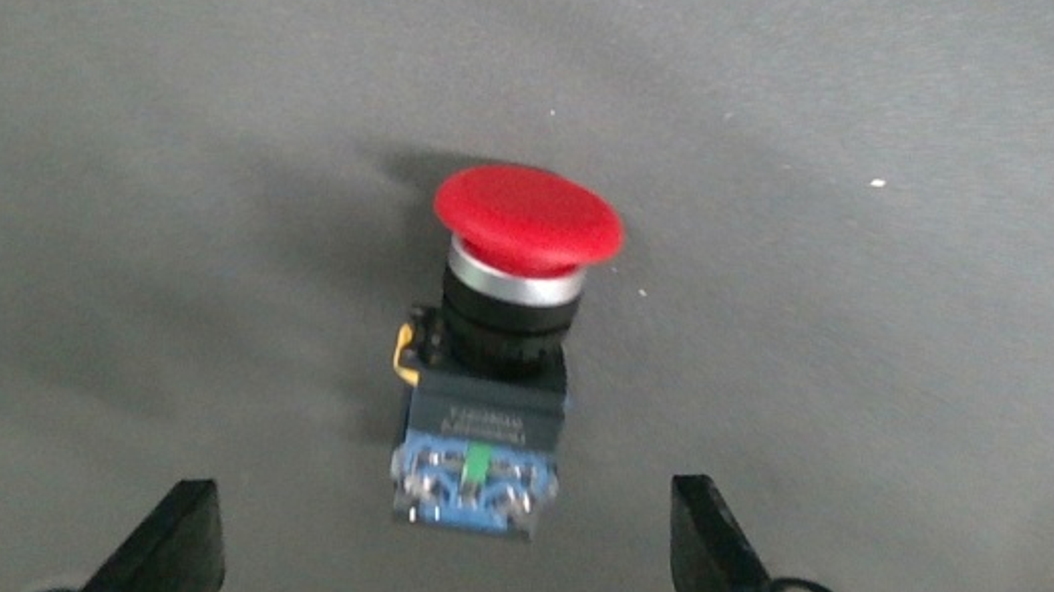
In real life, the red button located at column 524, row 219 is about 42 mm long.
